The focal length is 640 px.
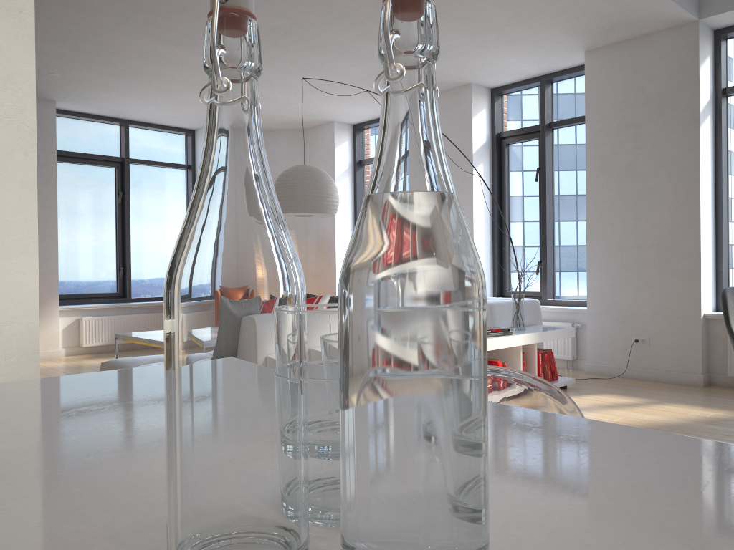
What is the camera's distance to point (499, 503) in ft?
1.23

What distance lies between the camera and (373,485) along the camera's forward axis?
0.25 m

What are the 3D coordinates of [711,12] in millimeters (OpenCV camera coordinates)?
(2771, -2113, 5114)

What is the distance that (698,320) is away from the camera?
5.22 meters

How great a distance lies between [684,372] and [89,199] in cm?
703

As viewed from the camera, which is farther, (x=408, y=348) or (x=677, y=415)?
(x=677, y=415)

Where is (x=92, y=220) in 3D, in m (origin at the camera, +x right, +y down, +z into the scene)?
(-3.52, -0.70, 8.14)

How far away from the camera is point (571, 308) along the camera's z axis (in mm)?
6109

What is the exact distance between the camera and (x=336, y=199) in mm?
5347

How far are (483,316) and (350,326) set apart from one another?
0.06 metres

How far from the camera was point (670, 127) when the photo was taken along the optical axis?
536 centimetres

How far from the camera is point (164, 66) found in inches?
244

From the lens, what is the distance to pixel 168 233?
885cm

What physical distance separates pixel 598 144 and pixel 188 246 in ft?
20.0

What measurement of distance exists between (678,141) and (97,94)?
6002 millimetres

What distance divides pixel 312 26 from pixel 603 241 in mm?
3186

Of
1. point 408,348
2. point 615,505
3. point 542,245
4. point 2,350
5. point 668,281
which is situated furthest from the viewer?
point 542,245

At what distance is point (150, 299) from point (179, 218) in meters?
1.24

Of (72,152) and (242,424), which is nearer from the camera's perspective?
(242,424)

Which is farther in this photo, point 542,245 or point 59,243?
point 59,243

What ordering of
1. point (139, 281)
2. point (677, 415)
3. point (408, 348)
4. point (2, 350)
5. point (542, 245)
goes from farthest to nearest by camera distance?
1. point (139, 281)
2. point (542, 245)
3. point (677, 415)
4. point (2, 350)
5. point (408, 348)

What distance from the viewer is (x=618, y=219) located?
5694mm

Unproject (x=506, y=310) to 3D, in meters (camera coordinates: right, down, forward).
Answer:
(1.14, 0.29, 5.20)
